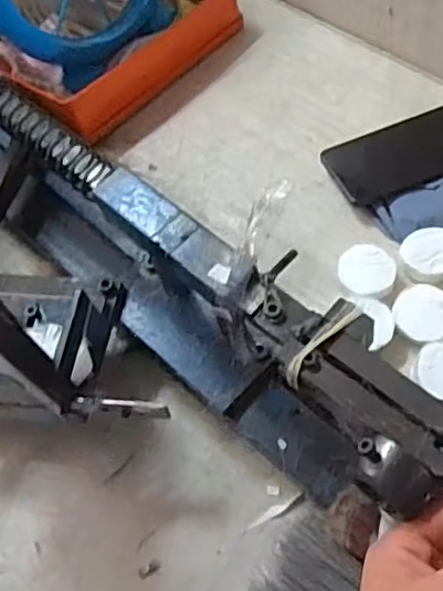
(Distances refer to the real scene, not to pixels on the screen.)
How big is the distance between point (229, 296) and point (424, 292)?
0.668 ft

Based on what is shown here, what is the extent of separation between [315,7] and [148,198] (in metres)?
0.417

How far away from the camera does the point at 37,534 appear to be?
1.627ft

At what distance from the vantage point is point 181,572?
0.466 meters

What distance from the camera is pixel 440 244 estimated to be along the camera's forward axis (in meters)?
0.519

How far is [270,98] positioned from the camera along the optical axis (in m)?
0.671

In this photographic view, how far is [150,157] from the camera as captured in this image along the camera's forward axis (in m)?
0.647

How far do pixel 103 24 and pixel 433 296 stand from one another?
1.580ft

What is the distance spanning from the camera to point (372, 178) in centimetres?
57.0

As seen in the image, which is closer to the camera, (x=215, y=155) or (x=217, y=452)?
(x=217, y=452)

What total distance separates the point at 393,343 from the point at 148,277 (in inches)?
7.86

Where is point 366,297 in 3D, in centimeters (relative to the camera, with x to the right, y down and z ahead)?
(11.8, 0.2, 51.5)

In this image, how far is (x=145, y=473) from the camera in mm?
505

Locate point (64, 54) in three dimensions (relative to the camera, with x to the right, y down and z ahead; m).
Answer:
(-0.167, -0.257, 0.680)

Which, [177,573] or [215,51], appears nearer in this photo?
[177,573]

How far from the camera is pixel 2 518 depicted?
50.6 cm

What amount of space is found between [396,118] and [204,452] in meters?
0.370

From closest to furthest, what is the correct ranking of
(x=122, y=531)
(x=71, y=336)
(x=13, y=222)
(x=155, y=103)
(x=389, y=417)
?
1. (x=389, y=417)
2. (x=71, y=336)
3. (x=122, y=531)
4. (x=13, y=222)
5. (x=155, y=103)

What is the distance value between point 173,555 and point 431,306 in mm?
260

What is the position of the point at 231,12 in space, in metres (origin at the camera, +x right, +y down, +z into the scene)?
(0.010, -0.322, 0.700)

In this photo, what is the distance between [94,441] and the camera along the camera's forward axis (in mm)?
517

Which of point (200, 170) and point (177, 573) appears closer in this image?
point (177, 573)

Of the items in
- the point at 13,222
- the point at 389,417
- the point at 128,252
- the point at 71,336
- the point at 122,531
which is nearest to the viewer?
the point at 389,417
